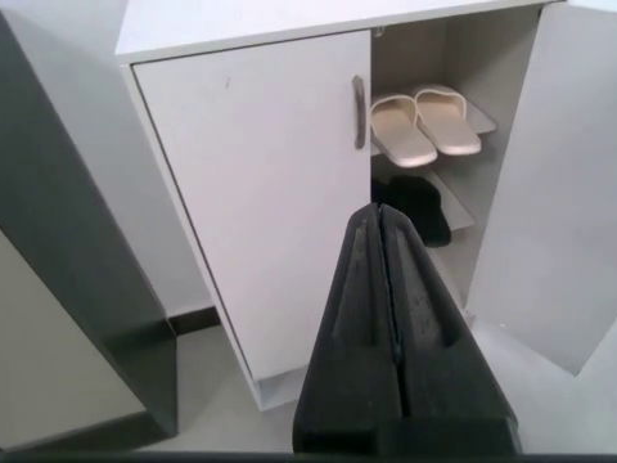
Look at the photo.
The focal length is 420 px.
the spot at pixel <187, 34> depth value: 0.423 m
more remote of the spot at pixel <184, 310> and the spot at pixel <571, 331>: the spot at pixel <184, 310>
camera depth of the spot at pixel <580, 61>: 0.477 m
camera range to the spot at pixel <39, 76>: 0.652 m
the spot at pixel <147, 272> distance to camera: 0.937 m
